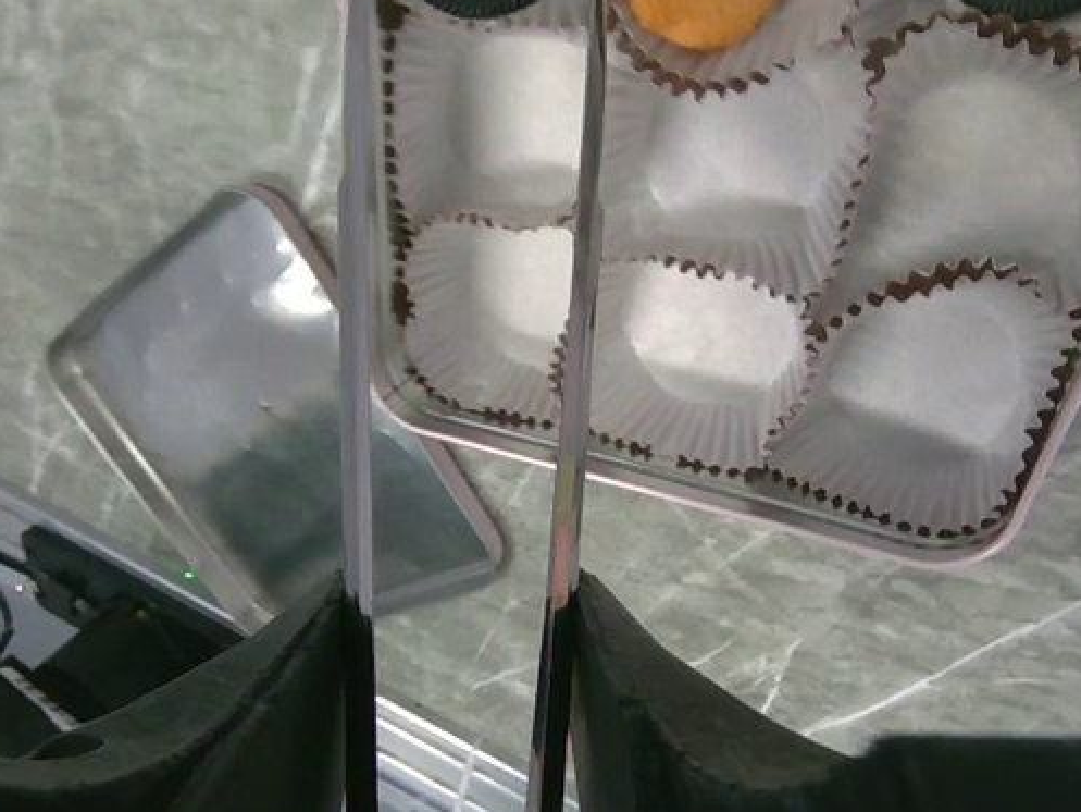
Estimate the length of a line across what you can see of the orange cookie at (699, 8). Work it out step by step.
Physical size ≈ 3.1 cm
Endpoints: (634, 8), (768, 8)
Size in pixels = 768 − 634 = 134 px
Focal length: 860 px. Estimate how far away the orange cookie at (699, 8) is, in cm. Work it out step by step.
Depth = focal length × physical size / size in pixels = 860 × 3.1 / 134 = 19.9 cm
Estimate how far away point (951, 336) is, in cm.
22.9
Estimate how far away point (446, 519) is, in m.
0.359
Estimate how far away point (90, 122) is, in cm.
33.5
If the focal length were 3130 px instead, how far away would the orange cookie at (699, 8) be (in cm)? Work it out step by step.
Depth = focal length × physical size / size in pixels = 3130 × 3.1 / 134 = 72.4 cm
